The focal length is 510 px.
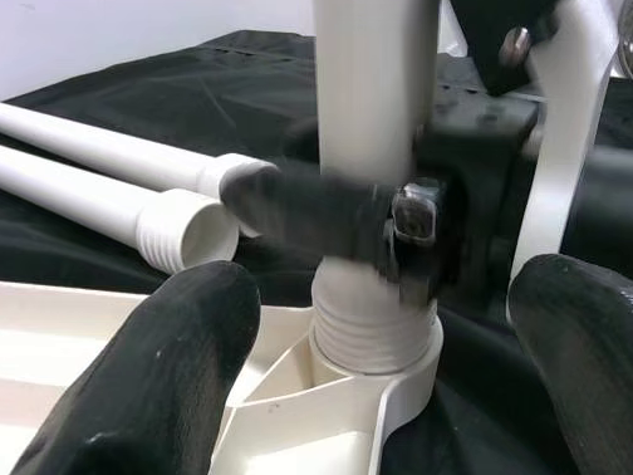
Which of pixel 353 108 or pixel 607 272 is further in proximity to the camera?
pixel 353 108

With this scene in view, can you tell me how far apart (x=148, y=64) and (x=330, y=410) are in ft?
1.660

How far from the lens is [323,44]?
0.483ft

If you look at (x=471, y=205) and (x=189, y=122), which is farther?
(x=189, y=122)

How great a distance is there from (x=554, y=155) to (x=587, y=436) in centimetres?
7.6

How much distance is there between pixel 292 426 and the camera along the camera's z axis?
0.625 feet

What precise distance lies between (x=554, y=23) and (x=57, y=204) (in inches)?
11.61

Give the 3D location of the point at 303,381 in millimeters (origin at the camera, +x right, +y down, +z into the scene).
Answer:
(-5, 60, 211)

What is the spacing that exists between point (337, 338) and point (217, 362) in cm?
11.7

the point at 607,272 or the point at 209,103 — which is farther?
the point at 209,103

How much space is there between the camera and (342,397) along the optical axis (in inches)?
7.52

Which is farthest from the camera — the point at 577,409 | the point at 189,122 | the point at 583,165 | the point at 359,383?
the point at 189,122

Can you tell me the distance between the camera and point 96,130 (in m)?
0.389

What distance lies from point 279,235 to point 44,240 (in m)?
0.196

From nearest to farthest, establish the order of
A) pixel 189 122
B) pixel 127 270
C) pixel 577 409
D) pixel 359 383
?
1. pixel 577 409
2. pixel 359 383
3. pixel 127 270
4. pixel 189 122

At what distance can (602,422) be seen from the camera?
0.223 feet

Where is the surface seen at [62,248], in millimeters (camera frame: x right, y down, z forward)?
(-143, 6, 293)

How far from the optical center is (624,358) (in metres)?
0.063

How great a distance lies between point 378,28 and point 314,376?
5.39 inches

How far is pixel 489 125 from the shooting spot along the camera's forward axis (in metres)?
0.140

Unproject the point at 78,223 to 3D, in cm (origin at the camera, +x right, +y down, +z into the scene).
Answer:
(-14.5, -0.9, 31.7)

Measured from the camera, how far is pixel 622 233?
124 millimetres

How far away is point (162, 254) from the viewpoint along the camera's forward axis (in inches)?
10.74
